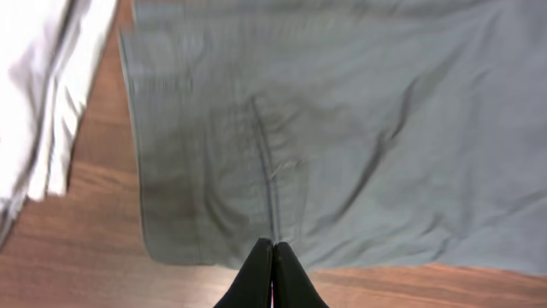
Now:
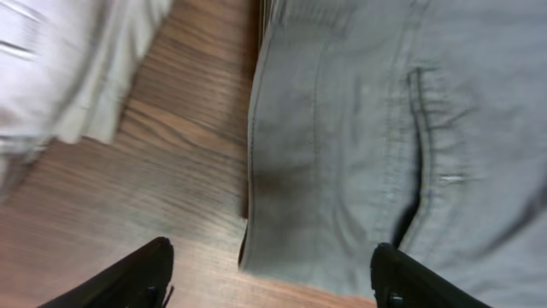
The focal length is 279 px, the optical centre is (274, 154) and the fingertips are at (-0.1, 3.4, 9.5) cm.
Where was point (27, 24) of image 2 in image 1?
out of view
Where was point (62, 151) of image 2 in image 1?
[35, 208]
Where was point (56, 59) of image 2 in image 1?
[13, 144]
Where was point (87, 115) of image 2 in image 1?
[45, 178]
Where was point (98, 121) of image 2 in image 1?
[53, 181]
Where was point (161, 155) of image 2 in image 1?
[102, 197]
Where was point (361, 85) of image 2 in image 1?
[213, 116]
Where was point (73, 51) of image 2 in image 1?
[24, 139]
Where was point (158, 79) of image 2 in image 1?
[89, 146]
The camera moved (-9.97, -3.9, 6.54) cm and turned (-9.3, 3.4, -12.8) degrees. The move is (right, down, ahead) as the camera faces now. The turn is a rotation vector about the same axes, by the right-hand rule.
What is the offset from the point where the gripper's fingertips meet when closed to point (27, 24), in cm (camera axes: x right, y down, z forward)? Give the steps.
In image 1: out of view, so can't triangulate
Depth ≈ 10.9 cm
Right of the camera ≈ -9.8 cm
Down from the camera ≈ -5.2 cm
Offset = (right, down, depth) - fingertips = (-9.8, -5.2, 10.9) - (-0.1, 3.4, 9.5) = (-9.7, -8.6, 1.4) cm
Between the fingers? no
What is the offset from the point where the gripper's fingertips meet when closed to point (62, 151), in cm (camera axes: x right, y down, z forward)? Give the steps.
In image 1: (35, 208)
Lens distortion: small
Corrected for the turn = (35, 208) rotated by (9.3, -3.4, 12.8) degrees = (4, 105)
Disparity in x = 4 - 62 = -58 px
Pixels from centre = 4 - 274 = -270 px
Depth = (focal length * move right - pixels from centre * move ahead) / disparity = (279 * (-9.97) - (-270) * 6.54) / (-58) = (-2781.63 - (-1765.8)) / (-58) = -1015.83 / (-58) = 17.5 cm
Right of the camera ≈ -13.5 cm
Down from the camera ≈ -0.2 cm
Offset = (right, down, depth) - fingertips = (-13.5, -0.2, 17.5) - (-0.1, 3.4, 9.5) = (-13.4, -3.6, 8.0) cm
Between the fingers? no
